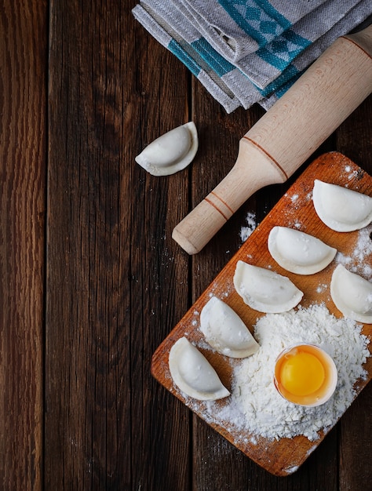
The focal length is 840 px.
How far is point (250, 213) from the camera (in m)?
0.684
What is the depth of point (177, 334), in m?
0.655
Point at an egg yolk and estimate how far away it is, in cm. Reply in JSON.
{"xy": [302, 373], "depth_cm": 61.8}
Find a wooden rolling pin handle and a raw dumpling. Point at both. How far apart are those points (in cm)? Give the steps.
Wooden rolling pin handle: at (227, 197), depth ≈ 64.8 cm
Raw dumpling: at (299, 251), depth ≈ 64.7 cm
Gap in the image plane ≈ 6.9 cm
Depth gap = 64.8 - 64.7 = 0.1 cm
Straight-line distance = √(gap in the image plane² + depth gap²) = √(6.9² + 0.1²) = 6.9 cm
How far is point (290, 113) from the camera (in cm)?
62.6
